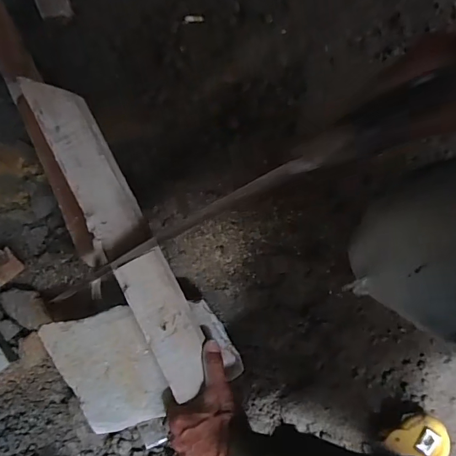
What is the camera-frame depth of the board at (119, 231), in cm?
50.9
